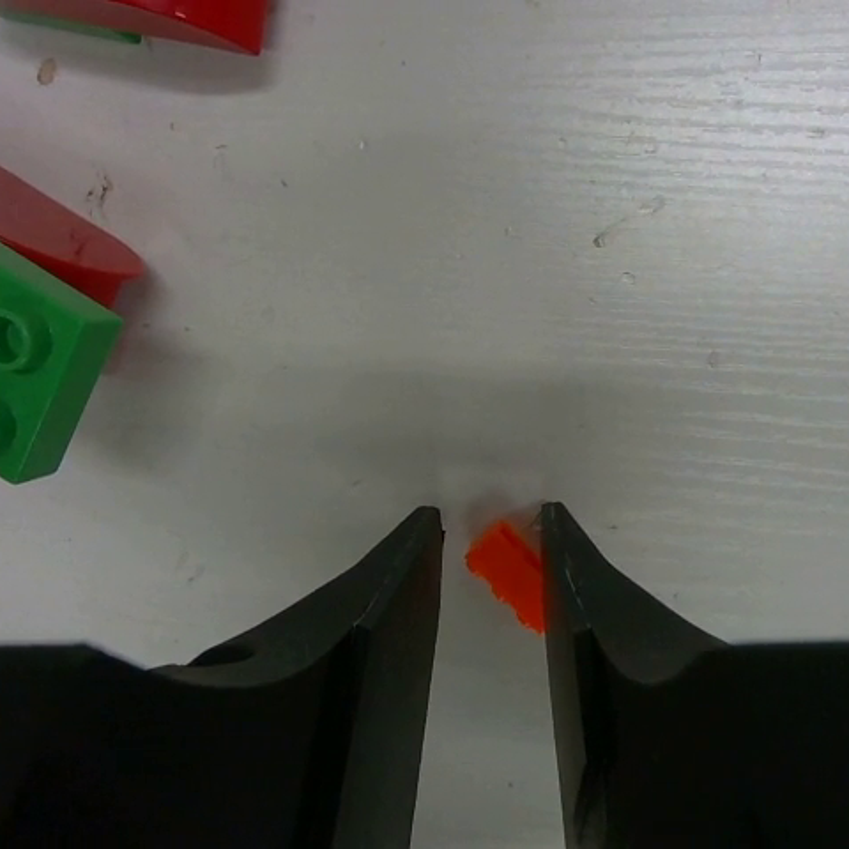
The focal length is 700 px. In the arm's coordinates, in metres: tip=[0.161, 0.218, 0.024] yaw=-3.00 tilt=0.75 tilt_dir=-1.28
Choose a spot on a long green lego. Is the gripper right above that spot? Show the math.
Long green lego: at (29, 344)
Spot straight below the gripper: (494, 514)
Gap right in the picture ≈ -0.060 m
Gap up in the picture ≈ 0.039 m
Picture right, in the arm's axes = (cos(yaw), sin(yaw)) = (cos(-3.00), sin(-3.00)) = (-0.990, -0.141)
Picture up, in the arm's axes = (-sin(yaw), cos(yaw)) = (0.141, -0.990)
Move = gap right * picture right + gap up * picture up = -0.060 * (-0.990, -0.141) + 0.039 * (0.141, -0.990) = (0.065, -0.030) m
New position = tip + move = (0.161, 0.218) + (0.065, -0.030) = (0.226, 0.188) m
Distance to move = sqrt(0.065^2 + (-0.030)^2) = 0.072 m
Lined up (within 0.02 m)? 0.072 >= 0.02, so no
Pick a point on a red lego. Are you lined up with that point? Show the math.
Red lego: at (80, 255)
Spot straight below the gripper: (494, 514)
Gap right in the picture ≈ -0.075 m
Gap up in the picture ≈ 0.056 m
Picture right, in the arm's axes = (cos(yaw), sin(yaw)) = (cos(-3.00), sin(-3.00)) = (-0.990, -0.141)
Picture up, in the arm's axes = (-sin(yaw), cos(yaw)) = (0.141, -0.990)
Move = gap right * picture right + gap up * picture up = -0.075 * (-0.990, -0.141) + 0.056 * (0.141, -0.990) = (0.082, -0.045) m
New position = tip + move = (0.161, 0.218) + (0.082, -0.045) = (0.243, 0.173) m
Distance to move = sqrt(0.082^2 + (-0.045)^2) = 0.094 m
Lined up (within 0.02 m)? 0.094 >= 0.02, so no
